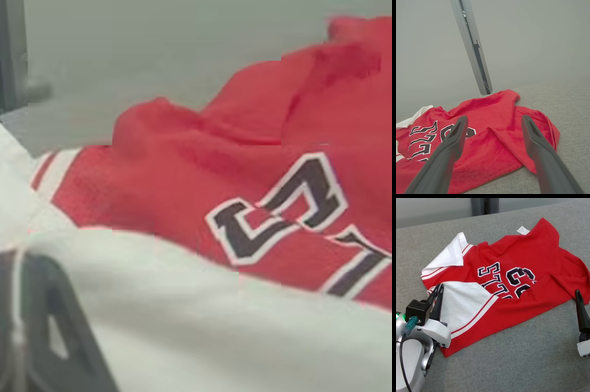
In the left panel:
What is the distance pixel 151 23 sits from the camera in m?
0.709

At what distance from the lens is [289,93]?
0.296 m

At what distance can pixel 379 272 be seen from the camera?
0.198 metres

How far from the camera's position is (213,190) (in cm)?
21.9

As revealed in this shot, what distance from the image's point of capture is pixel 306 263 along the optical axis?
0.197 m

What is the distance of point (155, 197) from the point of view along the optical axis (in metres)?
0.212
